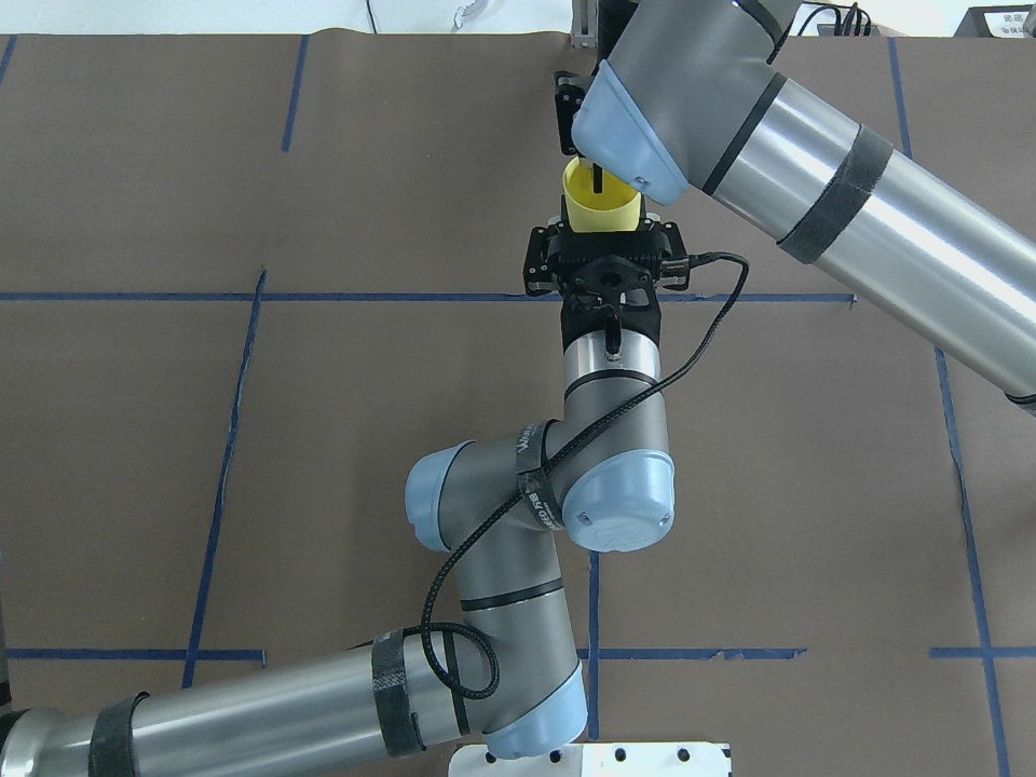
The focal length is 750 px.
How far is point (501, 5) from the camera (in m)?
1.202
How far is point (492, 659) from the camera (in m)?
0.512
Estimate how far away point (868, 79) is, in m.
1.021
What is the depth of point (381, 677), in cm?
50.0
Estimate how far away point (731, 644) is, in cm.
76.2
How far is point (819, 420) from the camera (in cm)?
85.0
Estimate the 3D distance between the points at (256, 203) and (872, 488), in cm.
81.0
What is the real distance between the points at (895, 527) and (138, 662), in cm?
78.2
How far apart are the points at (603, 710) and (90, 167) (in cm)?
90.5
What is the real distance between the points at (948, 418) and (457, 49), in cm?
79.2
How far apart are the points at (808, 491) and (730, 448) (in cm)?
9.6
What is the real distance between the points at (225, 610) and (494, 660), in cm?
40.6
